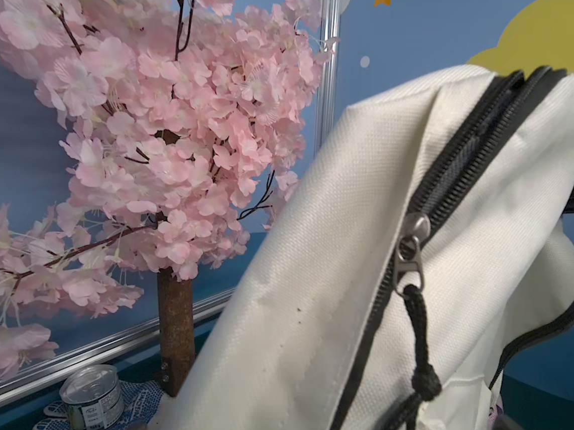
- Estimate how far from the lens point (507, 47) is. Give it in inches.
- approximately 23.4in
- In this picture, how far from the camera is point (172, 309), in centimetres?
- approximately 50.6cm
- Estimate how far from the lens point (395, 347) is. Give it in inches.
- approximately 4.5in
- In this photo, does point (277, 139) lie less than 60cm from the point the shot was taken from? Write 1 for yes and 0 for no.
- 1
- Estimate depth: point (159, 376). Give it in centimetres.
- approximately 56.2cm
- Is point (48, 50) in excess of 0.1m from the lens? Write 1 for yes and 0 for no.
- 1
